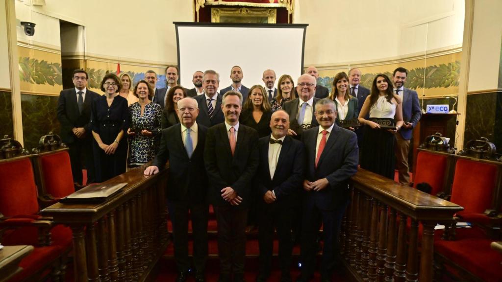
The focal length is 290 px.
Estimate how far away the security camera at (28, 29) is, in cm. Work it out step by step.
Opposite edges: (20, 24), (35, 24)
Real size ≈ 27.3 cm
Size in pixels = 35 - 20 = 15 px
Distance = focal length * real size / size in pixels = 290 * 27.3 / 15 = 527.8 cm
